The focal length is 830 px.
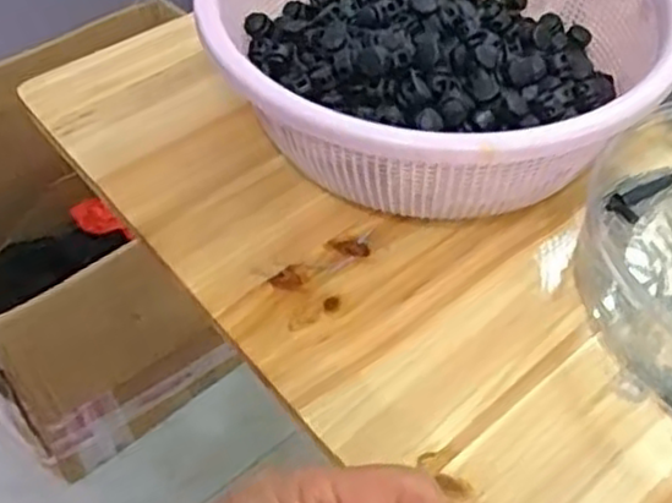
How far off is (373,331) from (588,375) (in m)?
0.11

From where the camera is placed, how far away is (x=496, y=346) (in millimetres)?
432

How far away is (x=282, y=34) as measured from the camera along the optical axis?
52.2cm

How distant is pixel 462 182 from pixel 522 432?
0.13 m

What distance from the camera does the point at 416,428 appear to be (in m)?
0.40

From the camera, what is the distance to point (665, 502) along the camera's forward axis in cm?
37.4

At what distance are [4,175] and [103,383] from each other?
423 millimetres

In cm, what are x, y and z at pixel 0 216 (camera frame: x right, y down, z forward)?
(-51.9, -5.7, 134.7)

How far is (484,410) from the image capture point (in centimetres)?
40.9

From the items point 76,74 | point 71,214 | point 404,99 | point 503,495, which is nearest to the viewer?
point 503,495

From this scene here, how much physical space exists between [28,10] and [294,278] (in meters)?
1.05

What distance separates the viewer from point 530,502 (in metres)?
0.38

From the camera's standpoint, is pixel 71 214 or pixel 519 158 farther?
pixel 71 214

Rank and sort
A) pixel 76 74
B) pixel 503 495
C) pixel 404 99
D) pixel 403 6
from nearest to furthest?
1. pixel 503 495
2. pixel 404 99
3. pixel 403 6
4. pixel 76 74

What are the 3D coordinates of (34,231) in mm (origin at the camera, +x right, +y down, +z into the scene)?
(-482, -34, 1390)

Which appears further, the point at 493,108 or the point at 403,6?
the point at 403,6

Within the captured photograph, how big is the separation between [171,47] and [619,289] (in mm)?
354

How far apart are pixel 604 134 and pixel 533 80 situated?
0.372 ft

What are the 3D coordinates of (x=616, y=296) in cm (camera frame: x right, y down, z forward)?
(15.3, 2.5, 44.4)

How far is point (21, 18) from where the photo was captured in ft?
4.38

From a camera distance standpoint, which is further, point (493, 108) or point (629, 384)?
point (493, 108)

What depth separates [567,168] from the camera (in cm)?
44.0

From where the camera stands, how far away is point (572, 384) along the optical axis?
1.363 feet
